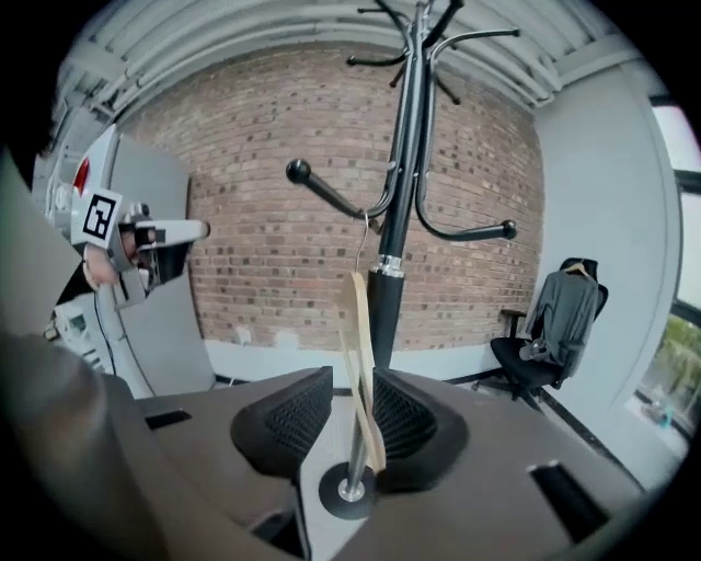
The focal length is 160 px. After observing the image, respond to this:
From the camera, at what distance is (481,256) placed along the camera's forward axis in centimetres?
92.3

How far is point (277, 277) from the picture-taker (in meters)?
0.875

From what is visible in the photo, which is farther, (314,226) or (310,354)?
(310,354)

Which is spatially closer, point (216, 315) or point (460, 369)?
point (216, 315)

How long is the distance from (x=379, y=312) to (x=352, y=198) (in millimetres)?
755

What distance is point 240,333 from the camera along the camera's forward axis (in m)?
0.942

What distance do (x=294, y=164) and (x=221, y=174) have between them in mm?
1053

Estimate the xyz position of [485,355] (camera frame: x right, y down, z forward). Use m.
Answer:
(1.137, 0.604, 1.117)

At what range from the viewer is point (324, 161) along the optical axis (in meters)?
0.732

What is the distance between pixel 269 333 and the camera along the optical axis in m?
0.956

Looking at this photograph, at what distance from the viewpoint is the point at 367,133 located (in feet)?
2.292

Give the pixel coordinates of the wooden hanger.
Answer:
[358, 328]

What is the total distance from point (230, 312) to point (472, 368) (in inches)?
73.99

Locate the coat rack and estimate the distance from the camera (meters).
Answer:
(400, 164), 0.169 meters

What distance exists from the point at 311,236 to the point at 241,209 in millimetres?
432

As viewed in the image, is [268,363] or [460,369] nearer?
[268,363]

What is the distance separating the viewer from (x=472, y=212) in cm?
84.0

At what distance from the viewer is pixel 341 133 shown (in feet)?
2.269

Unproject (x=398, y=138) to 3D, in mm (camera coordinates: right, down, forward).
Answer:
(57, -183, 163)
